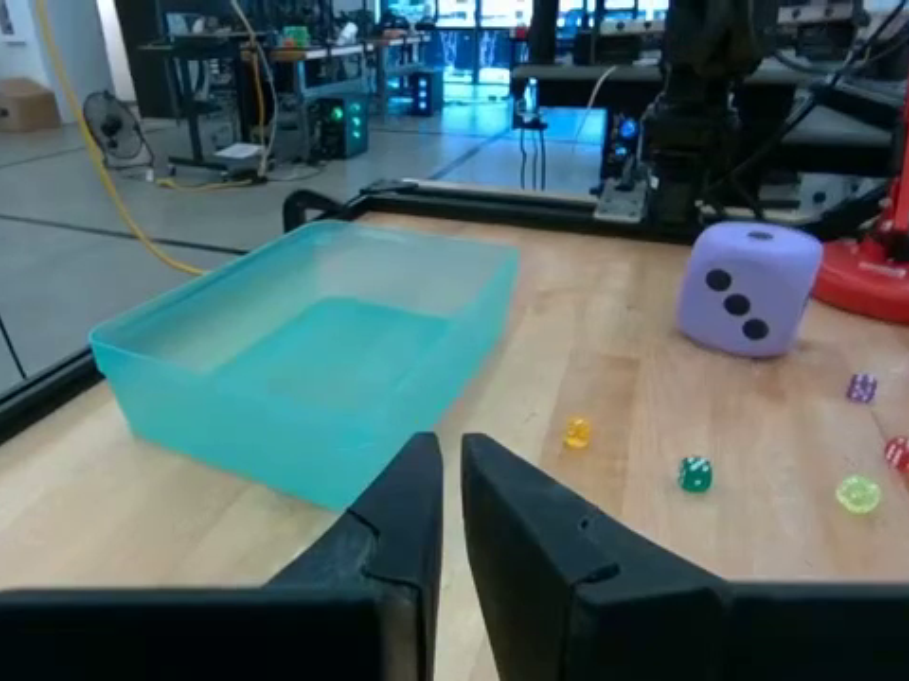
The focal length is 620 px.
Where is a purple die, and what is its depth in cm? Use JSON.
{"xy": [756, 261], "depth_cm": 41.2}
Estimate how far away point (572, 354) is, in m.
0.452
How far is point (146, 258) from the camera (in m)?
2.876
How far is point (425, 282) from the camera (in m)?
0.502
